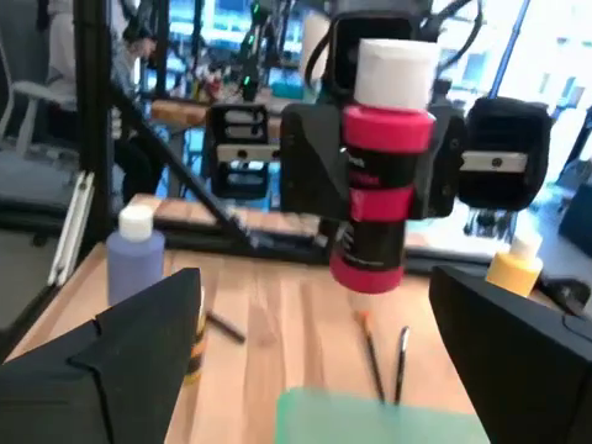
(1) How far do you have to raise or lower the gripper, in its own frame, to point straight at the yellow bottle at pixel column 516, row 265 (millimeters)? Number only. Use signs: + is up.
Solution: -151
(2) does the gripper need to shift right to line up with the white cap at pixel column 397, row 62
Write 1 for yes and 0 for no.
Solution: 1
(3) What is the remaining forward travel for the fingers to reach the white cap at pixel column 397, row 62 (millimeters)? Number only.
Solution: 43
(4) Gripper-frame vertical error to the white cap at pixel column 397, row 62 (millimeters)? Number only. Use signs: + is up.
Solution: +58
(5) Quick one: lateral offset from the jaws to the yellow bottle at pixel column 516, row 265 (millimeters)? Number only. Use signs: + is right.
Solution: +244
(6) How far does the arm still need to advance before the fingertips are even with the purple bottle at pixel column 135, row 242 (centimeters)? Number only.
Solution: 22.4
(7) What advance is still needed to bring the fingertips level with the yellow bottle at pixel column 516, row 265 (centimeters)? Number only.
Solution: 30.6
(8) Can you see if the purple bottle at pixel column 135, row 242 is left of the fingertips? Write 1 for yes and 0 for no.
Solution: 1
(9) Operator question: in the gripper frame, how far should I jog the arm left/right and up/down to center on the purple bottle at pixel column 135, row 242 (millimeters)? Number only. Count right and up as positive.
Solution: (-144, -86)
